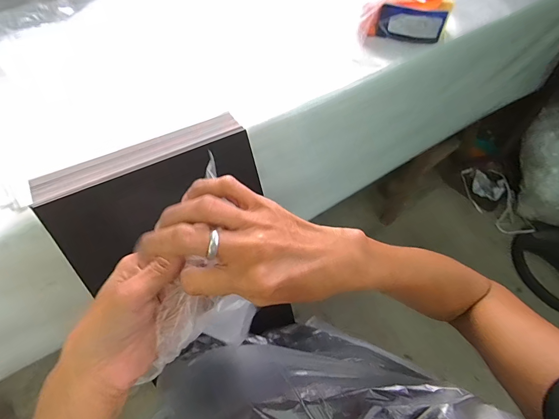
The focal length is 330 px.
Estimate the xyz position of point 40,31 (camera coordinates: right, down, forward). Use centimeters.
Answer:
(-49.1, -36.8, 67.1)

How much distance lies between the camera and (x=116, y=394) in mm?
227

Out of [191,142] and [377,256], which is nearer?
[377,256]

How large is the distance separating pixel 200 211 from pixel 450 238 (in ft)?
4.525

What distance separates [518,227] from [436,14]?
3.725 feet

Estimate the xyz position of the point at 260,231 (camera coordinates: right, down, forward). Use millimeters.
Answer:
(-12, 14, 209)

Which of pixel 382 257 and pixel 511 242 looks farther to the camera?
pixel 511 242

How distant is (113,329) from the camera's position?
0.213m

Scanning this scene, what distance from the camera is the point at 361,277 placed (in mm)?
245

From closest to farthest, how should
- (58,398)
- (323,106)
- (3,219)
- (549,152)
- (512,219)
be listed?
(58,398) → (3,219) → (323,106) → (549,152) → (512,219)

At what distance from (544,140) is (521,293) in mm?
588

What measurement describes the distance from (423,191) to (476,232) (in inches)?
10.32

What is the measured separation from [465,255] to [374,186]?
445 mm

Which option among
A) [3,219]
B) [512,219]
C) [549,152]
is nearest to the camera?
[3,219]

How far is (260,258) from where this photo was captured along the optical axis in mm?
199

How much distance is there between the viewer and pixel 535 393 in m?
0.250

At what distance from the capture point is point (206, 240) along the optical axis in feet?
0.620

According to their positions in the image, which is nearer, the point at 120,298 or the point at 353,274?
the point at 120,298

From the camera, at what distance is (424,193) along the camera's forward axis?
143.4 cm

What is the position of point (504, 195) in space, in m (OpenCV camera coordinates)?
(1.006, -0.062, 1.493)

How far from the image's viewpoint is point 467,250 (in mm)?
1325

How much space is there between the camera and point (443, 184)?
1.468 m

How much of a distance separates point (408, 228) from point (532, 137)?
0.591m
